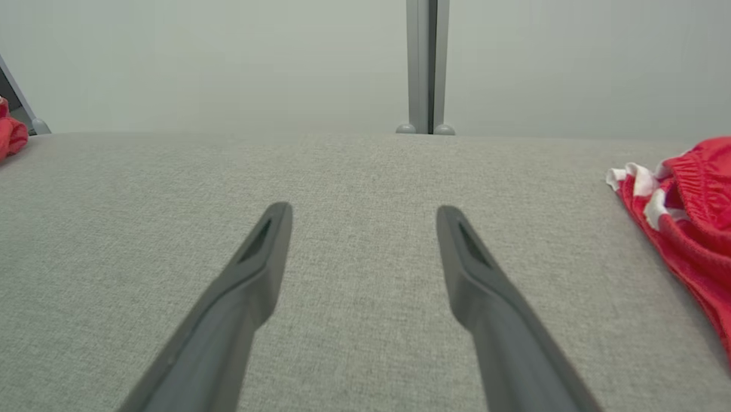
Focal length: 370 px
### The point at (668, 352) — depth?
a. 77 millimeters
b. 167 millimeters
b.

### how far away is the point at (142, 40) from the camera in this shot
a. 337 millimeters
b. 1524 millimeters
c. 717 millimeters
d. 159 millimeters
c.

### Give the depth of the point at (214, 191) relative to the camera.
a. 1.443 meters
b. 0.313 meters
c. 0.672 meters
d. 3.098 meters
b.

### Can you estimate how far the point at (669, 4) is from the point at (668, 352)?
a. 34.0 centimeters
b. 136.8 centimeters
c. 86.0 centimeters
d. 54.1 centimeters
d.

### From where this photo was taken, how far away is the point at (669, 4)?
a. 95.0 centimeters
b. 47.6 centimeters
b.

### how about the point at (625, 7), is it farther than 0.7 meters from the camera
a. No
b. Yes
a.

